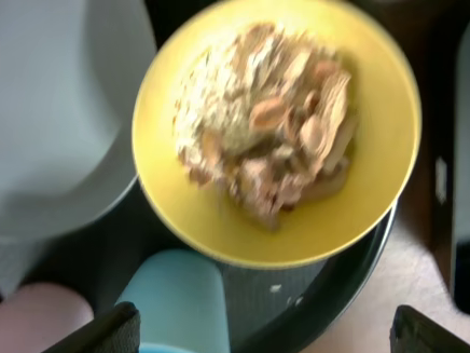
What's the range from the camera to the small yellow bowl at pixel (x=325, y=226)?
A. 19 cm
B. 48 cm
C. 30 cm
A
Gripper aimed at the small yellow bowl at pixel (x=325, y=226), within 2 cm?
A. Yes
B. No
B
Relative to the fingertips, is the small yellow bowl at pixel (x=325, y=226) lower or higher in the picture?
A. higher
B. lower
A
